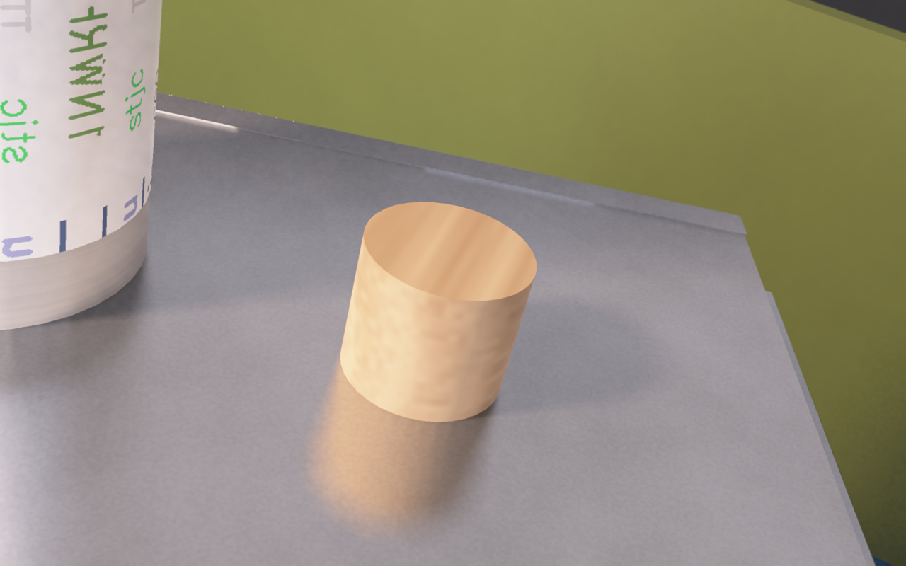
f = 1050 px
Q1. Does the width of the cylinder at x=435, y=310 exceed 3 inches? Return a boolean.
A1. False

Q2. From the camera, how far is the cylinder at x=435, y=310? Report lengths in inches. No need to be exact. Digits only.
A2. 7

